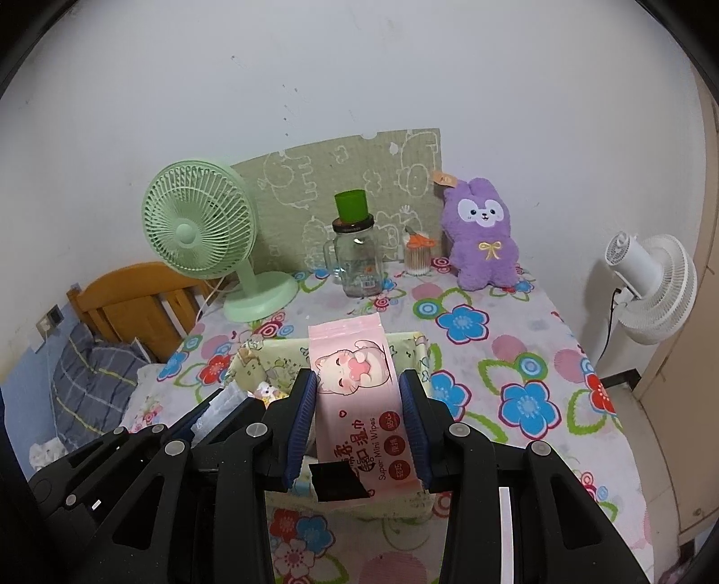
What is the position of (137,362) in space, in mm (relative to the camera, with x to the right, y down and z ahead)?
(-774, 192, 732)

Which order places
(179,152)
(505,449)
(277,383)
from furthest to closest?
(179,152) → (277,383) → (505,449)

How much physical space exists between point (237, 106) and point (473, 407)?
0.675 metres

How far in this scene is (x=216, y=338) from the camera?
1.563ft

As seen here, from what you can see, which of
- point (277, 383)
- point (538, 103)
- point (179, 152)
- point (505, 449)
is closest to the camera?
point (505, 449)

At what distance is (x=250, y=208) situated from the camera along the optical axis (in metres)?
0.374

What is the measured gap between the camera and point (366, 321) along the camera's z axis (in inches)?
5.71

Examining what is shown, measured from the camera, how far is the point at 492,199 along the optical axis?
0.455 meters

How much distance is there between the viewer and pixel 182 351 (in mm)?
459

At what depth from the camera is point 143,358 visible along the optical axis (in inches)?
30.83

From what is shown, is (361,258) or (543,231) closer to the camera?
(361,258)

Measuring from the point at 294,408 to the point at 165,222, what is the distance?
0.415m

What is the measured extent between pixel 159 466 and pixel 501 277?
1.675 feet

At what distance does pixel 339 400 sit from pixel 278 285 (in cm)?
48.3

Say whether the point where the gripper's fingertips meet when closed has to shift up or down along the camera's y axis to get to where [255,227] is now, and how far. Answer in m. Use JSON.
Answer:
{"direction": "up", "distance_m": 0.163}

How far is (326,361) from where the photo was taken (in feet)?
0.426

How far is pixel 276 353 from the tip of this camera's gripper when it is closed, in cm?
18.0

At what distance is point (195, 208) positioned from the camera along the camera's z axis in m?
0.337

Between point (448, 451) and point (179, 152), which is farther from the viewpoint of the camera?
point (179, 152)

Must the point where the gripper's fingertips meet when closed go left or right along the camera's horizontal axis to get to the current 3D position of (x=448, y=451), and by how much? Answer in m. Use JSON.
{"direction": "right", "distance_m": 0.026}

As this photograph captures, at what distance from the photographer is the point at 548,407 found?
25.2 centimetres

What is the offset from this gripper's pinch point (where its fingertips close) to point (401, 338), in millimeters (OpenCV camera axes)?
(41, -7, 134)

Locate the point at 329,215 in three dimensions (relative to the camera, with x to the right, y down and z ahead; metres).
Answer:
(-0.061, -0.198, 0.571)

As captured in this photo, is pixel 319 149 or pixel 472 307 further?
pixel 319 149

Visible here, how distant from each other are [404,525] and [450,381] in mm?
183

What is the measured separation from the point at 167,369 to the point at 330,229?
1.465ft

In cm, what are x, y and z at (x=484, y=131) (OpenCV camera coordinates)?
(25.4, -35.3, 43.0)
